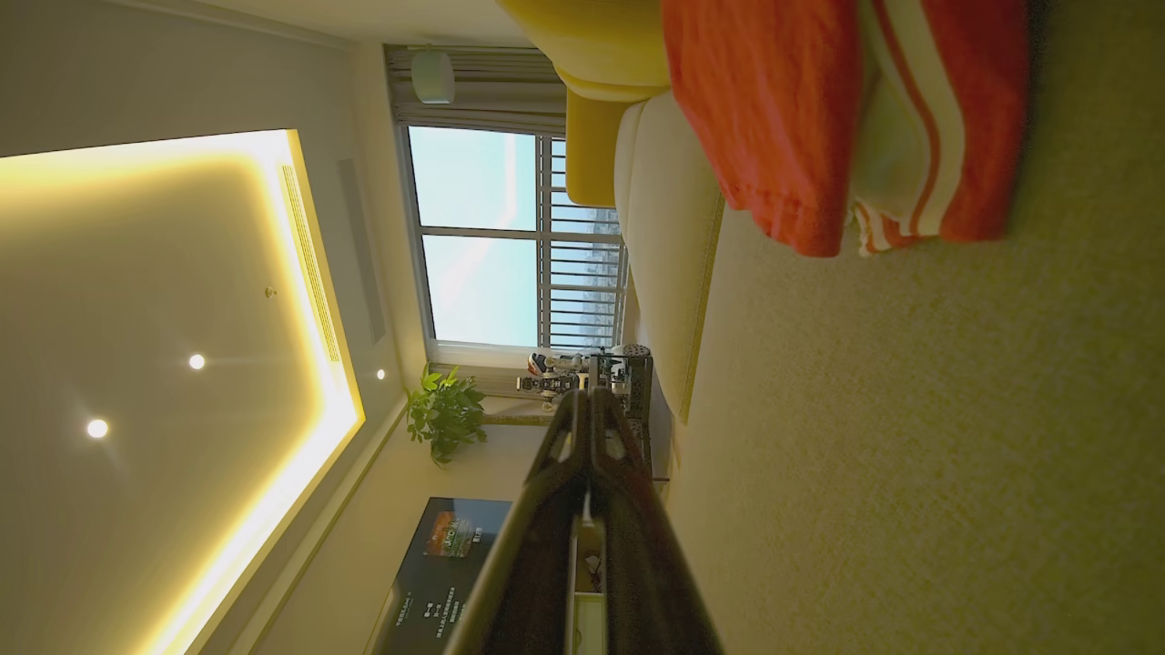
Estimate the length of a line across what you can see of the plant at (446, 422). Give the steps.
True span ≈ 71.2 cm
Opposite edges: (444, 378), (448, 461)
Span in pixels = √((448 − 444)² + (461 − 378)²) = 83 px
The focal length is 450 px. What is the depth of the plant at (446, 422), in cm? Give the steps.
Distance = focal length × true span ÷ span in pixels = 450 × 71.2 ÷ 83 = 386.0 cm
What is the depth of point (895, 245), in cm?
16.4
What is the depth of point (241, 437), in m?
2.536
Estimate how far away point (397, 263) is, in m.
4.064
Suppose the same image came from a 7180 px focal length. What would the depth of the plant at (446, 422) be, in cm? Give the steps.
Distance = focal length × true span ÷ span in pixels = 7180 × 71.2 ÷ 83 = 6159.2 cm
